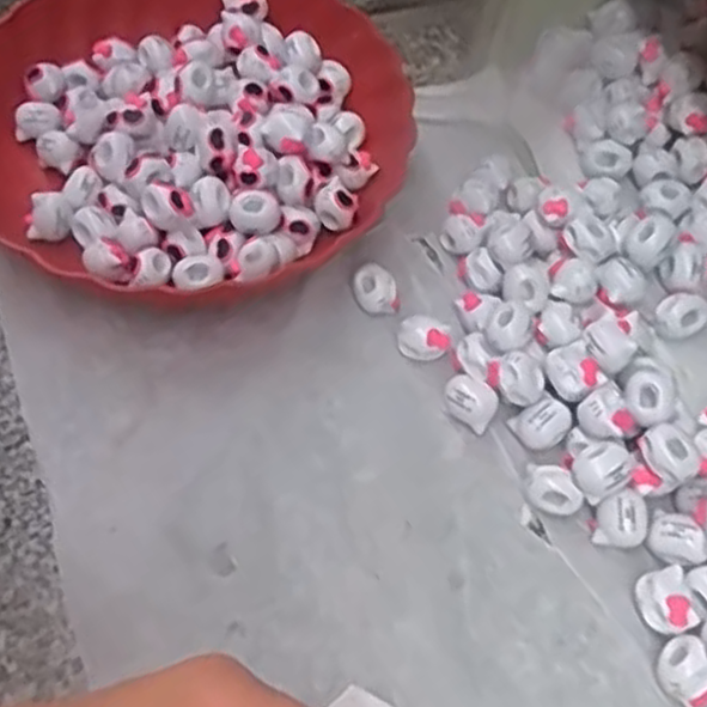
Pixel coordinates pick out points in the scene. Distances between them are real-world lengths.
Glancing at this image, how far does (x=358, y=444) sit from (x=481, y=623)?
9.6 centimetres

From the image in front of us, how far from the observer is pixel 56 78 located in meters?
0.495

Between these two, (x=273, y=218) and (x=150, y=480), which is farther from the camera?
(x=273, y=218)

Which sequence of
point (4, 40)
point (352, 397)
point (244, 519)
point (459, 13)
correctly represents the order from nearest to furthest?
point (244, 519)
point (352, 397)
point (4, 40)
point (459, 13)

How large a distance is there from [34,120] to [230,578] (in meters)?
0.285

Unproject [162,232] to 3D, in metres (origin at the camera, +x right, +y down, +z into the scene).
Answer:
(-0.099, -0.063, 0.441)

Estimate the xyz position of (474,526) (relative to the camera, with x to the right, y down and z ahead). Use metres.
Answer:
(0.054, 0.079, 0.406)

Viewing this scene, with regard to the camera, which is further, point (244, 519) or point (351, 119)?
point (351, 119)

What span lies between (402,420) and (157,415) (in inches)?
4.68

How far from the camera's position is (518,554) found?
1.316 ft

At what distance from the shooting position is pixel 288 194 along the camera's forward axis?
0.458 meters

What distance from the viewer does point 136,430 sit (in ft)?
1.346

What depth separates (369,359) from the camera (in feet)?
1.451

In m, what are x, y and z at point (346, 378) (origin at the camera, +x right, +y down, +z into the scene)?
(-0.004, 0.012, 0.436)

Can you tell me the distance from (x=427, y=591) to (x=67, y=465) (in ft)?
0.570

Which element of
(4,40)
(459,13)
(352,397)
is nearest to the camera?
(352,397)

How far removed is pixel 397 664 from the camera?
1.212 feet

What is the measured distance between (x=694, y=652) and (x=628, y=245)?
192 mm

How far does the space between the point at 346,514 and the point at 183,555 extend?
75mm

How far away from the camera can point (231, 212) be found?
44.1 cm

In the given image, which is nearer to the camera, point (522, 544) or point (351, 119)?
point (522, 544)

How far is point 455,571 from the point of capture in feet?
1.290

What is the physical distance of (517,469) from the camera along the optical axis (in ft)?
1.385
